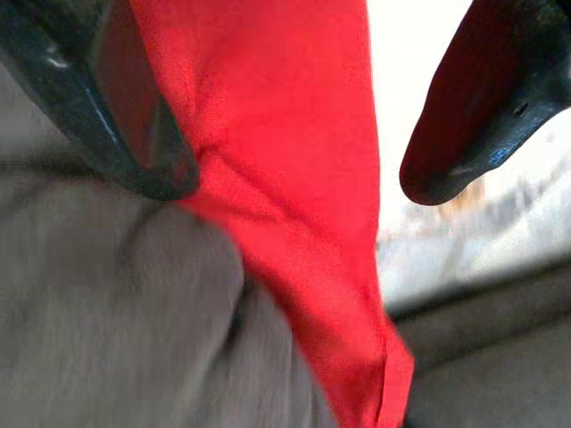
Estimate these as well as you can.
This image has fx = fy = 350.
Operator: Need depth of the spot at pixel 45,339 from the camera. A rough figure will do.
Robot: 7 centimeters
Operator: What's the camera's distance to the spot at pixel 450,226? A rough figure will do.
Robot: 84 centimeters
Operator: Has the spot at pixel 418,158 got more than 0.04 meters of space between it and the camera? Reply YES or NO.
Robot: YES
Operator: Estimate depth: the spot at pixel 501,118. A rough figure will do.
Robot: 6 centimeters
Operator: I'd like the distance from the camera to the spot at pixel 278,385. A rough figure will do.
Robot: 10 centimeters
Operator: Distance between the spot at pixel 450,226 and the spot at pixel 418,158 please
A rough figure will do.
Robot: 83 centimeters
